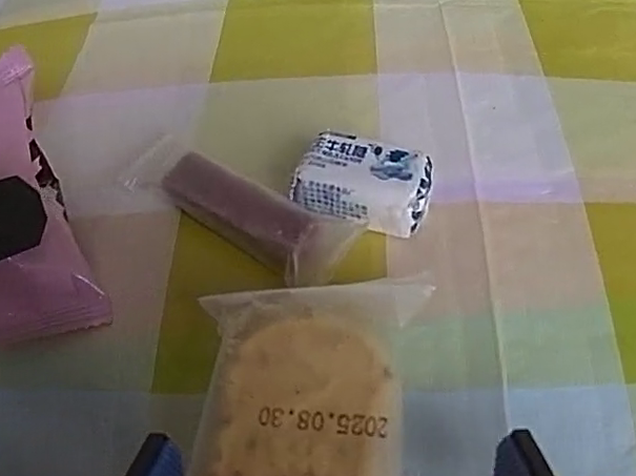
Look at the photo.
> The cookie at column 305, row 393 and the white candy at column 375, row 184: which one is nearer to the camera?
That would be the cookie.
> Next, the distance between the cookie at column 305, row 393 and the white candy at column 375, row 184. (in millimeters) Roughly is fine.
60 millimetres or so.
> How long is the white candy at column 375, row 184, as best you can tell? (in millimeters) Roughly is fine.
My estimate is 34 millimetres.
